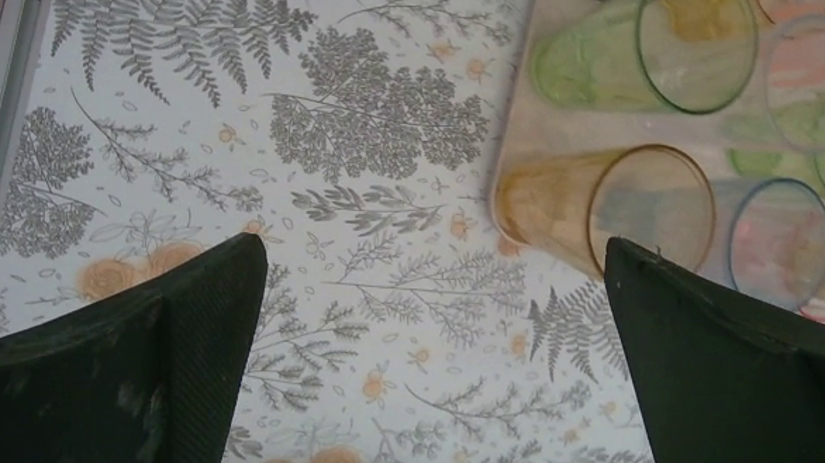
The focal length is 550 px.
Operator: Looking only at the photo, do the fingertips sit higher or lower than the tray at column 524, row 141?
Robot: lower
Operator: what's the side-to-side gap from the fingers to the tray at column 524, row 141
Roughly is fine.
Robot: right: 69 millimetres
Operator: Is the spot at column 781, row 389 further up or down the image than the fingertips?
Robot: down
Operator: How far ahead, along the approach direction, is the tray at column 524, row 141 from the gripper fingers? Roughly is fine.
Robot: 212 millimetres
